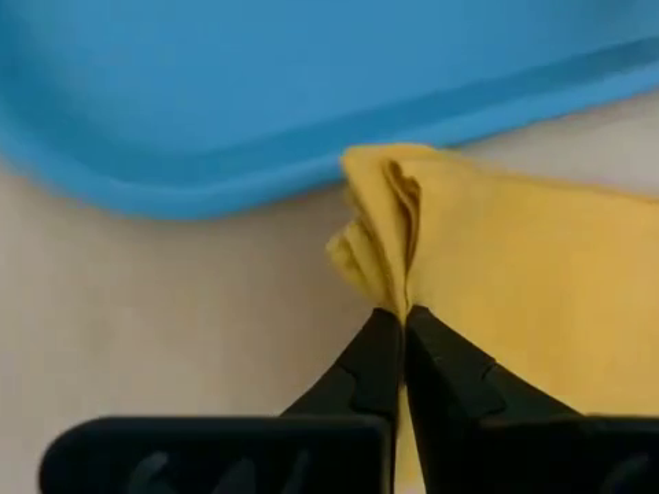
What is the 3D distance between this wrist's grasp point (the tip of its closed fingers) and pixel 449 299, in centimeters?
7.3

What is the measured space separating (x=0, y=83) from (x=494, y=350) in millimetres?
198

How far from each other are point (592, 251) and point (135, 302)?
19.3 centimetres

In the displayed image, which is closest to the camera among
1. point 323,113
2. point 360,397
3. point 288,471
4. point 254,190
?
point 288,471

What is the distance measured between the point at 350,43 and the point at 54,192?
0.396 ft

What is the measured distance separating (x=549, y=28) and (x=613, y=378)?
0.163 m

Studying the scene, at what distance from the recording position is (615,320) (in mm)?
199

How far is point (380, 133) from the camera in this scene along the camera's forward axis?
6.34 inches

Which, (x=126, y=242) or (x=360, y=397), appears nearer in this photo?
(x=360, y=397)

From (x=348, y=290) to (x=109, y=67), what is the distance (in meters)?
0.118

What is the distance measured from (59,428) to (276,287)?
0.305 ft

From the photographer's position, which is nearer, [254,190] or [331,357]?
[254,190]

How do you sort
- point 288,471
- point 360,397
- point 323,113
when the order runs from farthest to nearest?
point 323,113 > point 360,397 > point 288,471

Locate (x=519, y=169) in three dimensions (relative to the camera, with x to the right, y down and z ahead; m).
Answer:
(0.084, -0.034, 0.190)

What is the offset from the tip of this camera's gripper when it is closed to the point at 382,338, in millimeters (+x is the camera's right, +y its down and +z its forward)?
(-6, -2, -24)

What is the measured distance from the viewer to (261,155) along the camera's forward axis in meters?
0.161

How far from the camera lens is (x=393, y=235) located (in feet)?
0.355

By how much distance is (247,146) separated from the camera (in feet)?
0.548

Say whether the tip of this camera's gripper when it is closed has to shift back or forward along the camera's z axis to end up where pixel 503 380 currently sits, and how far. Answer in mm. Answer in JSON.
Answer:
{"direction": "back", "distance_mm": 42}

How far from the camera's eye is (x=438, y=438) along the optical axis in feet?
0.235

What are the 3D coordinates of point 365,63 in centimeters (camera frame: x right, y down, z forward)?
(1.5, -7.2, 17.4)

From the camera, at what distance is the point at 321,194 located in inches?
6.87

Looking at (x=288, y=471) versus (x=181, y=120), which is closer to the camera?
(x=288, y=471)

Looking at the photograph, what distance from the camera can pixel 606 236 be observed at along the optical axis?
19.3cm

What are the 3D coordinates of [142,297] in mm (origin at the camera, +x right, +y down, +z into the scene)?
(-68, 18, 165)

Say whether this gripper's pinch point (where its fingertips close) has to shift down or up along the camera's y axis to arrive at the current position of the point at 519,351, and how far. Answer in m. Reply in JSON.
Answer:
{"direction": "down", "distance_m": 0.026}

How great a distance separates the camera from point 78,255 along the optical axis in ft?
0.528
